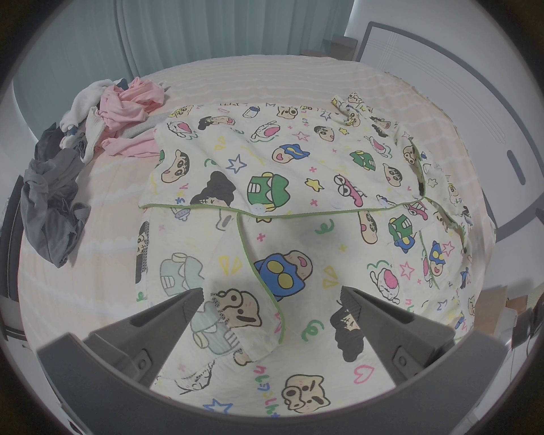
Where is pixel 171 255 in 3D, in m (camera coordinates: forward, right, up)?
(0.125, -0.098, -0.038)

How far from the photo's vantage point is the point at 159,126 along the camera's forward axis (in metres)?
0.17

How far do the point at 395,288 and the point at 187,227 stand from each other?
0.24 m

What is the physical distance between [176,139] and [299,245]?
0.21m

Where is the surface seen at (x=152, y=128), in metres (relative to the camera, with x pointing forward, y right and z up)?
(0.177, -0.195, 0.147)

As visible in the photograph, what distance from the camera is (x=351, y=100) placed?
29.4 cm

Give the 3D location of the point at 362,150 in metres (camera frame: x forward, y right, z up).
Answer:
(0.216, 0.160, 0.117)

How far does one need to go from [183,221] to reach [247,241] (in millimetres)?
71

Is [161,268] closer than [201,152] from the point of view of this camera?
Yes

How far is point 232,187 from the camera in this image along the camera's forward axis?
15.0 centimetres

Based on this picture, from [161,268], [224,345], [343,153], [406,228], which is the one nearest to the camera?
[224,345]

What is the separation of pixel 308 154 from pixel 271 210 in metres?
0.11

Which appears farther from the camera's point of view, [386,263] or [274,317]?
[386,263]

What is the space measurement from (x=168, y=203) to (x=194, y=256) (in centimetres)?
6.9

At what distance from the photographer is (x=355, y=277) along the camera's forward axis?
0.13 meters

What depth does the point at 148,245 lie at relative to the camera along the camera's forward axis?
0.13m

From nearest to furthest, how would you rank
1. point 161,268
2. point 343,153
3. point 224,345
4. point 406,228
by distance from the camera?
1. point 224,345
2. point 161,268
3. point 406,228
4. point 343,153

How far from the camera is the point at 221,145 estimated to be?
6.90 inches

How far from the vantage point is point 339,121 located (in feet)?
0.82

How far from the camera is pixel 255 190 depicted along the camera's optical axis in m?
0.15

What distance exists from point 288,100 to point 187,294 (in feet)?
1.27

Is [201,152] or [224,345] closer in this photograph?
[224,345]

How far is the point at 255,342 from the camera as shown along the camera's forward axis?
101mm
